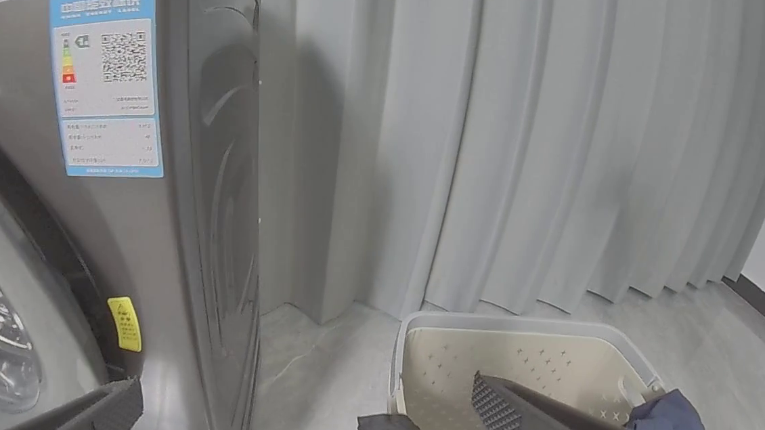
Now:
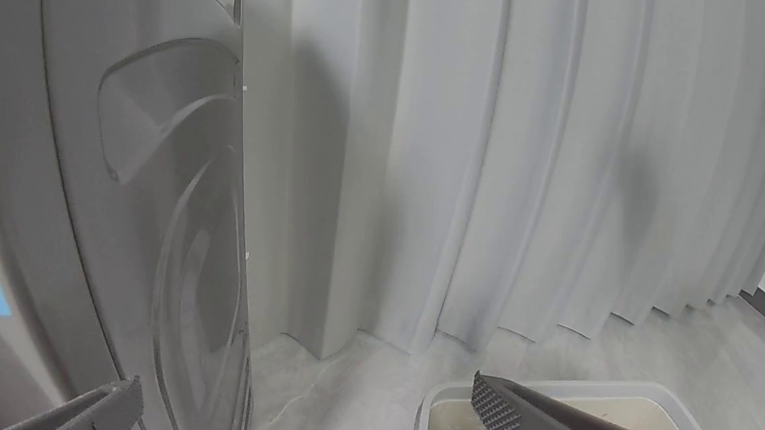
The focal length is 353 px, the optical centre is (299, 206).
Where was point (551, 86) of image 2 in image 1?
[519, 82]
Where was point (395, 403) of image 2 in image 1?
[386, 363]
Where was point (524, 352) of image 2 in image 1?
[506, 324]
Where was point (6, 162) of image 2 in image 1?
[175, 100]
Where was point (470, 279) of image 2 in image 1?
[453, 253]
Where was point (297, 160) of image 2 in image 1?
[300, 146]
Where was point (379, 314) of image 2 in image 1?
[372, 285]
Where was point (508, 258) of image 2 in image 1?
[486, 233]
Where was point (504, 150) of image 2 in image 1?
[479, 138]
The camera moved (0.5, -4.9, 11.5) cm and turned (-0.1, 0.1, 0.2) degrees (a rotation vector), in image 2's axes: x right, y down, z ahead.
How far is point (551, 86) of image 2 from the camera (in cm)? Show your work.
Same point in image 1: (519, 82)
Lens distortion: too large to triangulate
Depth ≈ 55.6 cm
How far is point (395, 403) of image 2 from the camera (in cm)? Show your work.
Same point in image 1: (386, 363)
Lens distortion: too large to triangulate
Depth ≈ 69.7 cm
